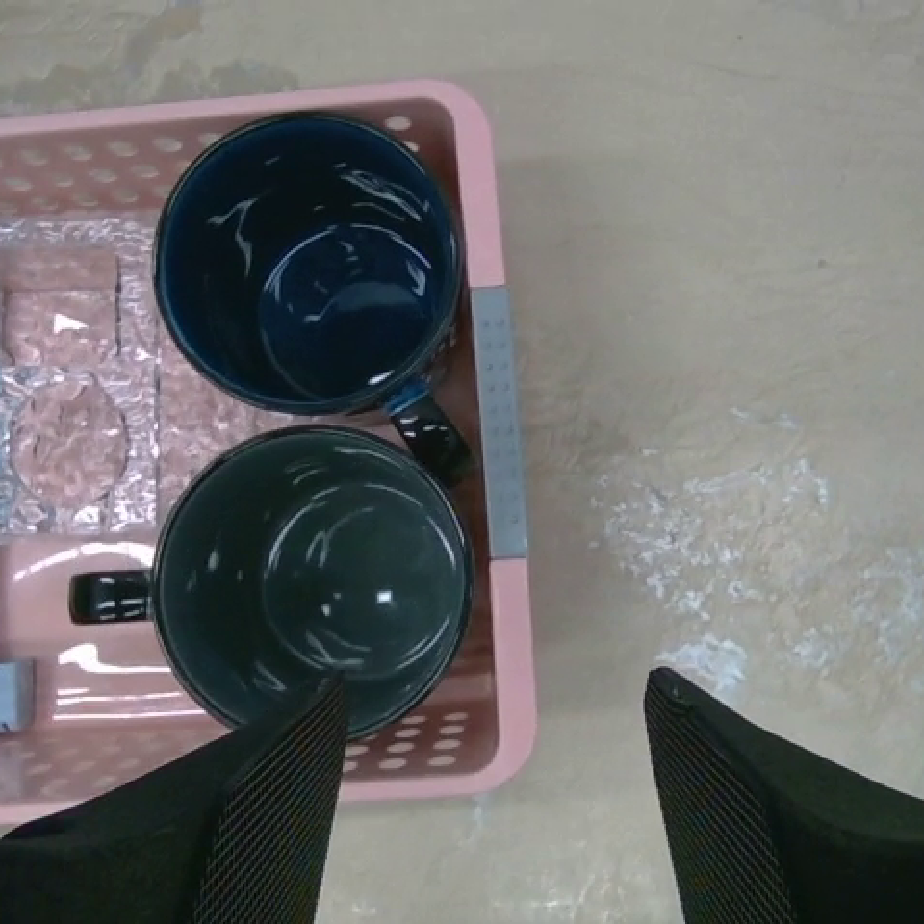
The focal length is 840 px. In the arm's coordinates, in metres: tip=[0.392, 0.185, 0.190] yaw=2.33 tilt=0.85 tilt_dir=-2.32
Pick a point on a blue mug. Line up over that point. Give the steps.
Blue mug: pixel (310, 287)
Spot straight below the gripper: (519, 637)
Error right in the picture ≈ -0.079 m
Error up in the picture ≈ 0.123 m
Picture right, in the arm's axes = (cos(yaw), sin(yaw)) = (cos(2.33), sin(2.33)) = (-0.688, 0.725)
Picture up, in the arm's axes = (-sin(yaw), cos(yaw)) = (-0.725, -0.688)
Move = error right × picture right + error up × picture up = -0.079 × (-0.688, 0.725) + 0.123 × (-0.725, -0.688) = (-0.035, -0.142) m
Goal = tip + move = (0.392, 0.185) + (-0.035, -0.142) = (0.357, 0.043) m
Length of the move = √((-0.035)² + (-0.142)²) = 0.146 m
Lined up already (within 0.02 m)? 0.146 ≥ 0.02, so no
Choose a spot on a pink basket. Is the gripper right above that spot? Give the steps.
Pink basket: pixel (89, 162)
Spot straight below the gripper: (519, 637)
Error right in the picture ≈ -0.139 m
Error up in the picture ≈ 0.151 m
Picture right, in the arm's axes = (cos(yaw), sin(yaw)) = (cos(2.33), sin(2.33)) = (-0.688, 0.725)
Picture up, in the arm's axes = (-sin(yaw), cos(yaw)) = (-0.725, -0.688)
Move = error right × picture right + error up × picture up = -0.139 × (-0.688, 0.725) + 0.151 × (-0.725, -0.688) = (-0.014, -0.205) m
Goal = tip + move = (0.392, 0.185) + (-0.014, -0.205) = (0.378, -0.020) m
Length of the move = √((-0.014)² + (-0.205)²) = 0.205 m
Lined up (within 0.02 m)? 0.205 ≥ 0.02, so no
